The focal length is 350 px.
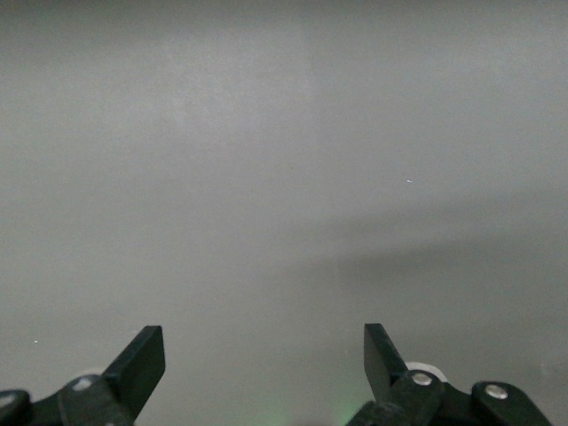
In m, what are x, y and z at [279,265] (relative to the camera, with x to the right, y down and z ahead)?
(-0.013, 0.085, 0.596)

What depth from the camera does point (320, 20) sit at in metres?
0.517

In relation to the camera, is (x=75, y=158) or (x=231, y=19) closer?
(x=231, y=19)

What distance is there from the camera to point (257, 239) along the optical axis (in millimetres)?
587

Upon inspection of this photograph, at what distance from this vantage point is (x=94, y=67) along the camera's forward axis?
53.3 cm

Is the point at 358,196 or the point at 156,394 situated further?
the point at 156,394

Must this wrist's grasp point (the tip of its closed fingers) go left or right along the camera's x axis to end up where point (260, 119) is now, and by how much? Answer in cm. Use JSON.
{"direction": "left", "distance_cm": 3.1}

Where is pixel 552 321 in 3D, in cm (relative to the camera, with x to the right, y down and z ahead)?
(47.9, 18.9, 61.4)

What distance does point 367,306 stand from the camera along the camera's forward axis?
2.003 feet

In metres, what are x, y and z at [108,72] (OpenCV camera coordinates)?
(-0.279, -0.226, 0.534)

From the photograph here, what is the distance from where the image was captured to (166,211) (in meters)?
0.578

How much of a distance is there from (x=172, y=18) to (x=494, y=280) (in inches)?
26.93

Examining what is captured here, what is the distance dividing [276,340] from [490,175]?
1.522 ft

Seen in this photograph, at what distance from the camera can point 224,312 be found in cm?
61.6

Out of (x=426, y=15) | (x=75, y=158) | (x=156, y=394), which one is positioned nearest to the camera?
(x=426, y=15)

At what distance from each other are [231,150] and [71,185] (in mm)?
276

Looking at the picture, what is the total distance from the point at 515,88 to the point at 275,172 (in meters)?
0.399

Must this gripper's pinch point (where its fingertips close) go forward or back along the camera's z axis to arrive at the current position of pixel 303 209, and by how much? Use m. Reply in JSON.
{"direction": "forward", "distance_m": 0.412}

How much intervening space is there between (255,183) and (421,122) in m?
0.283

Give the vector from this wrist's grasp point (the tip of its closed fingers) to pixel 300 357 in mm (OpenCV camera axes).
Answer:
(35, 197, 468)

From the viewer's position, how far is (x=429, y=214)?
0.576 metres

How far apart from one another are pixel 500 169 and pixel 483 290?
0.212m

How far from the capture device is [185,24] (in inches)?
20.44

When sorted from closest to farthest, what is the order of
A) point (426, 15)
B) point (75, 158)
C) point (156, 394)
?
1. point (426, 15)
2. point (75, 158)
3. point (156, 394)

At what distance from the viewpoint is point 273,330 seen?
62.2cm

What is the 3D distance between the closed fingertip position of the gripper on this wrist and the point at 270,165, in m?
0.424
